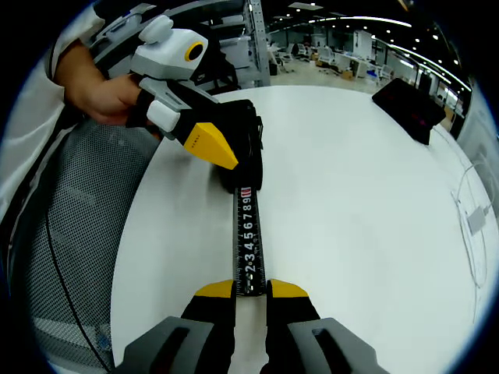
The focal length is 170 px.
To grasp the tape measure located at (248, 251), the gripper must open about 0.8 inches.
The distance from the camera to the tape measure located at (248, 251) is 4.9 inches.
